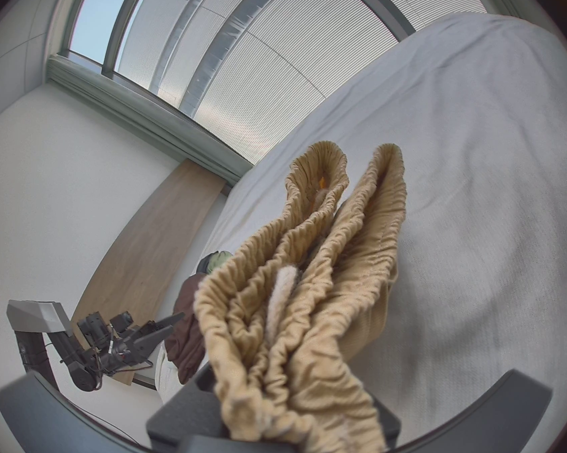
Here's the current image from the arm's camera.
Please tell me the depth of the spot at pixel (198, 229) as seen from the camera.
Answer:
Along the camera's viewing axis, the spot at pixel (198, 229) is 107.7 cm out.
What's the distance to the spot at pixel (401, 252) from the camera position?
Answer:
In camera coordinates, the spot at pixel (401, 252) has a depth of 16.0 cm.
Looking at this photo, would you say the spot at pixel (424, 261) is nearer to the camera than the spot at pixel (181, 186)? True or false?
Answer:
true
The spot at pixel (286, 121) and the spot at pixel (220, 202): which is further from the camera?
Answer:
Of the spot at pixel (286, 121) and the spot at pixel (220, 202), the more remote from the camera is the spot at pixel (220, 202).
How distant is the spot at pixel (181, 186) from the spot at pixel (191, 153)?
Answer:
distance from the spot at pixel (191, 153) to the spot at pixel (181, 186) is roughly 28.5 cm
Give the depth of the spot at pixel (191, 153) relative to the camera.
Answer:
By my estimate, the spot at pixel (191, 153) is 118.7 cm from the camera.
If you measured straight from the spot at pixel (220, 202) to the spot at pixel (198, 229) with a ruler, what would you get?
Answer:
The actual distance between the spot at pixel (220, 202) and the spot at pixel (198, 229) is close to 32.2 cm.
